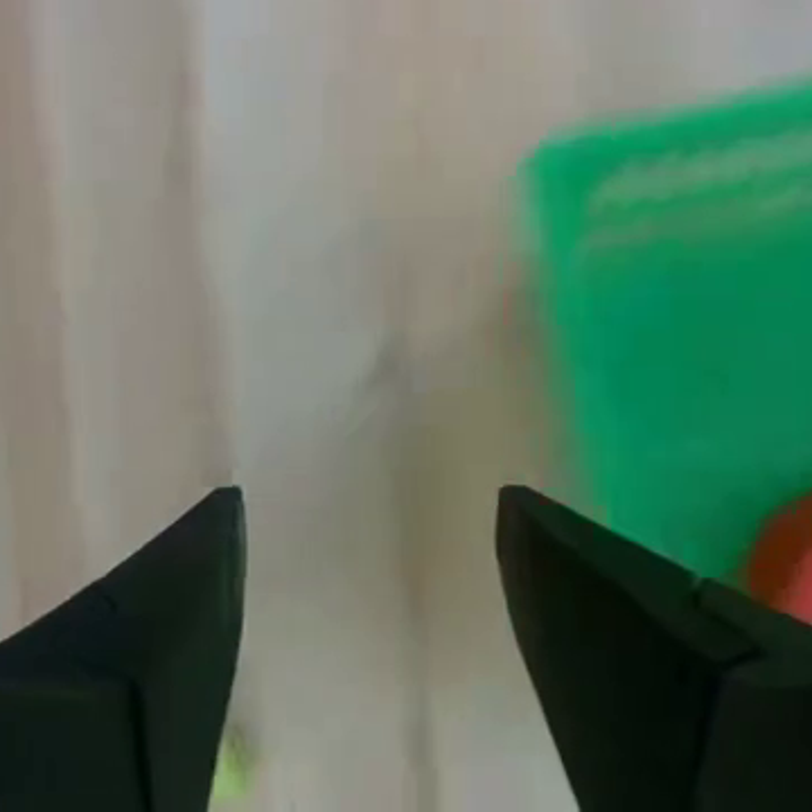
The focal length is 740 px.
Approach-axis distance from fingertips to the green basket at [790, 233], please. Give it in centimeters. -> 7.7
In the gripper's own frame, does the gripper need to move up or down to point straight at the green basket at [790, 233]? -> up
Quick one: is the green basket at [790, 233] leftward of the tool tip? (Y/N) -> N.
